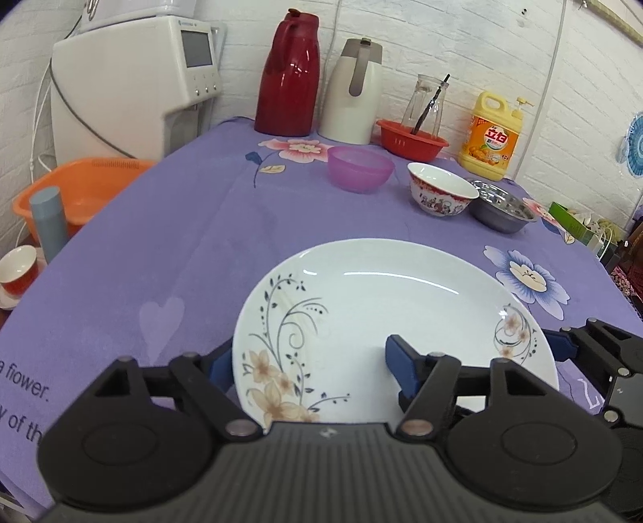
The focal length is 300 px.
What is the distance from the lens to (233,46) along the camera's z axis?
23.67 inches

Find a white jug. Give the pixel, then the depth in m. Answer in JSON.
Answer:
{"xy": [354, 91], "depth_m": 0.543}

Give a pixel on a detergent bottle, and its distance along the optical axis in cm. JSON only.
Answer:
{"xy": [492, 137], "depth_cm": 65.1}

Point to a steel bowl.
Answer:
(502, 210)

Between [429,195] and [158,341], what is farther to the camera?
[429,195]

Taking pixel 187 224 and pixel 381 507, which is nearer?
pixel 381 507

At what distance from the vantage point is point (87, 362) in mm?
137

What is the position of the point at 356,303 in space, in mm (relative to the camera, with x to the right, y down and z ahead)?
(15, 22, 178)

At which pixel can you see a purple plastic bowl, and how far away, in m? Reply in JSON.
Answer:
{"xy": [360, 168], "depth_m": 0.376}

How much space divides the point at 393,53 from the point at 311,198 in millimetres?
574

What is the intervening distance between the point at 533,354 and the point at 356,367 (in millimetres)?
106

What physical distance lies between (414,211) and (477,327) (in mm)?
256

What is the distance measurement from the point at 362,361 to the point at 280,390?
0.163 ft

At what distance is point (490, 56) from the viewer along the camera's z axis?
1.972ft

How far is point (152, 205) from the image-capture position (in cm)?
28.5

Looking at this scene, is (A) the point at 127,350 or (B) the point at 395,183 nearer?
(A) the point at 127,350

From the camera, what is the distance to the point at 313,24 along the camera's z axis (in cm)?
49.1

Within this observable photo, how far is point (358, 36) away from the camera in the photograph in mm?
601

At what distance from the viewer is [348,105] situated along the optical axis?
1.921 ft

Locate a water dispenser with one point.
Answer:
(133, 85)

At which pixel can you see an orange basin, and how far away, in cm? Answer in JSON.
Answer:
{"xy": [80, 189], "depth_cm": 53.0}

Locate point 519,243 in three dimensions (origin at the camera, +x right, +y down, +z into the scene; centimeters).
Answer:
(29.9, -3.8, 41.0)

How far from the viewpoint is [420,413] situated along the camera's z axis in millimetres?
64
